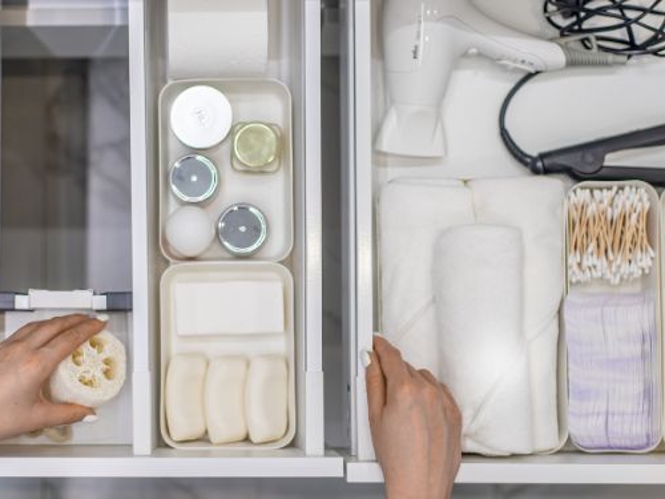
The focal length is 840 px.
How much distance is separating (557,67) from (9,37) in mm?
705

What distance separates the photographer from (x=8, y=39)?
3.56ft

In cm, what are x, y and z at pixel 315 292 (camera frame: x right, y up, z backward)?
(-2, -5, -94)

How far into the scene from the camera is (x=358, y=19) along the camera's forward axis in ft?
3.09

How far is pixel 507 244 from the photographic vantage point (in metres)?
0.94

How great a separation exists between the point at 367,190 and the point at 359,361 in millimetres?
189

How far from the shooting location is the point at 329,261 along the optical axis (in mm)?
1103

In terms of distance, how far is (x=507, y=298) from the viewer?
93 centimetres

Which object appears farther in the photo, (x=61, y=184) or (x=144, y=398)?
(x=61, y=184)

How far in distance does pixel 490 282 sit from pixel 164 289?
383mm

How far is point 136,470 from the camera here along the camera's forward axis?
3.02 ft

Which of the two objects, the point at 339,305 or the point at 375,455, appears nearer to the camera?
the point at 375,455

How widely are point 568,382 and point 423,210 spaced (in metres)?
0.26

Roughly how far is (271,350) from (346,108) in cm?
31

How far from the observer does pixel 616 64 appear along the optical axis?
42.5 inches

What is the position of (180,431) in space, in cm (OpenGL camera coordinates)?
(-18, -21, -96)

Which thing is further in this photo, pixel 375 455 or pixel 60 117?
pixel 60 117

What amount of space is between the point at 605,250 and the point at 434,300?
8.4 inches

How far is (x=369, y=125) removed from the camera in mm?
936

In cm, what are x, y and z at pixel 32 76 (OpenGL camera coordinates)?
(-40, 23, -110)

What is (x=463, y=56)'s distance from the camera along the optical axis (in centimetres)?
105
